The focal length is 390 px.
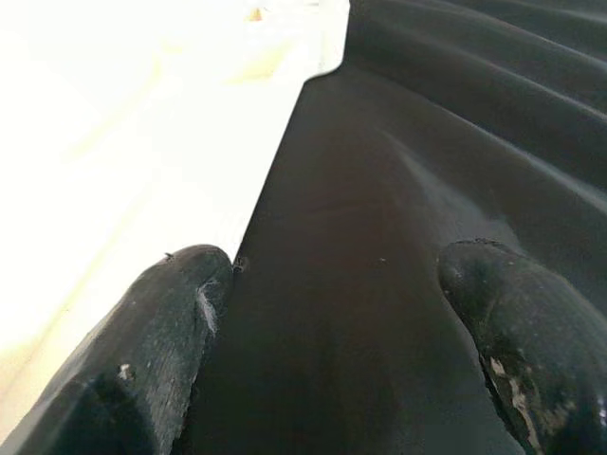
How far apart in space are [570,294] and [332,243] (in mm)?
103

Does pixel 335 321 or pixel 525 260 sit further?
pixel 335 321

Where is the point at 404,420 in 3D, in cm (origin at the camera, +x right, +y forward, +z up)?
(2.9, 11.0, -5.7)

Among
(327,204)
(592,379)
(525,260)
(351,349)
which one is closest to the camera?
(592,379)

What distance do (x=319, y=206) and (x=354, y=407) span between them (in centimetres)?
9.0

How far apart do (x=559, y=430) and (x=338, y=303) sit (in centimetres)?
8.7

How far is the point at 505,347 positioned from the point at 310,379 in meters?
0.067

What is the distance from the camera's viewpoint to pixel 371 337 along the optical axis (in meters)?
0.129

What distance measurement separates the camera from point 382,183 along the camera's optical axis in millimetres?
190

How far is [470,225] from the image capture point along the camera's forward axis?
0.173 m

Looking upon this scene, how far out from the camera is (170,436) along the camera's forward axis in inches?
2.57

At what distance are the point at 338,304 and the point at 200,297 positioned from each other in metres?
0.070

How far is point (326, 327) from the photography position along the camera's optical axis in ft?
0.437

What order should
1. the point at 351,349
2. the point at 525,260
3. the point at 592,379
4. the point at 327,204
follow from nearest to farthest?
1. the point at 592,379
2. the point at 525,260
3. the point at 351,349
4. the point at 327,204

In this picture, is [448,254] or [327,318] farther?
[327,318]

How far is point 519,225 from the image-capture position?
6.79 inches

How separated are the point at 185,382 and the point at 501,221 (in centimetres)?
15.6

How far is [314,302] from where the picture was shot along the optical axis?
0.141 m

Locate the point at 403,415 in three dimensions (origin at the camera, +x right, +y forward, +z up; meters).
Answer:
(0.029, 0.111, -0.057)

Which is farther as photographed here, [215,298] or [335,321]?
[335,321]

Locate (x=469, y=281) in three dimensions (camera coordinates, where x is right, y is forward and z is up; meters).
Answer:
(0.037, 0.084, -0.013)

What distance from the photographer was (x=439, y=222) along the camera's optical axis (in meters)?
0.173

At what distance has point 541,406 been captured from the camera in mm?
60
